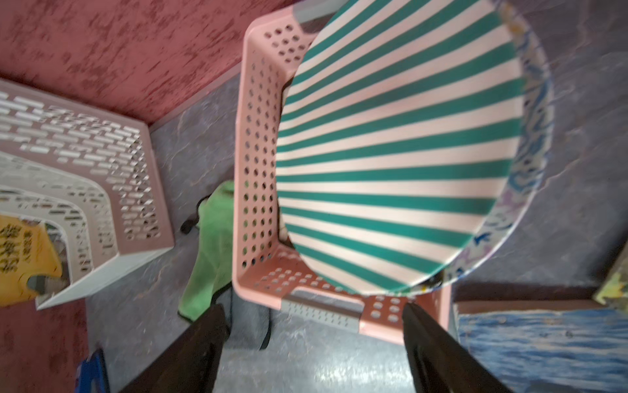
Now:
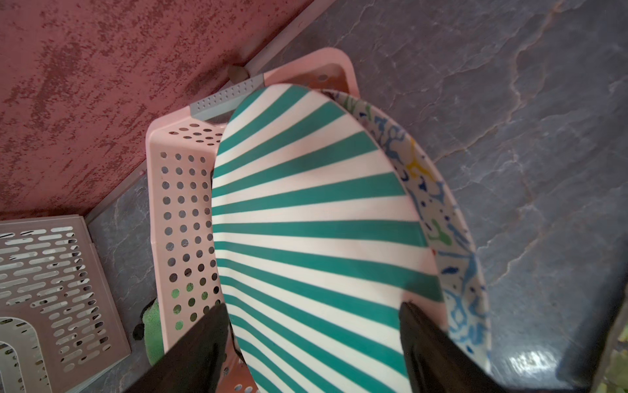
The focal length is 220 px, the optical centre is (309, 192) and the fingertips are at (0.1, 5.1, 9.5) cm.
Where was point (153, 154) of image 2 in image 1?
[249, 50]
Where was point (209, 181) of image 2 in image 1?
[280, 94]
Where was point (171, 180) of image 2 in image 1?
[256, 80]
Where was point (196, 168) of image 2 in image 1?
[272, 78]
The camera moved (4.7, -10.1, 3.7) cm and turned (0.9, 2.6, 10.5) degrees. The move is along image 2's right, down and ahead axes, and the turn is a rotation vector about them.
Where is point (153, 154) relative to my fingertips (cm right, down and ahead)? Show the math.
Match in image 1: (249, 50)
Lens distortion: small, but non-square pixels can throw off triangulation
Estimated depth ~ 22.6 cm
Right of the camera ~ -16.0 cm
Down from the camera ~ -3.7 cm
From the fingertips = (right, down, depth) - fingertips = (-16.0, -3.7, 22.6) - (0.1, 5.1, 9.5) = (-16.1, -8.8, 13.1) cm
Between the fingers? no
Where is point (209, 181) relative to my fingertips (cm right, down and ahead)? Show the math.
Match in image 1: (280, 94)
Lens distortion: small, but non-square pixels can throw off triangulation
Estimated depth ~ 28.1 cm
Right of the camera = (x - centre x) * depth / focal length = (209 - 309) * 28.1 / 220 = -12.8 cm
Down from the camera = (y - centre y) * depth / focal length = (181 - 192) * 28.1 / 220 = -1.4 cm
From the fingertips = (right, down, depth) - fingertips = (-12.8, -1.4, 28.1) - (0.1, 5.1, 9.5) = (-12.9, -6.5, 18.6) cm
Between the fingers? no
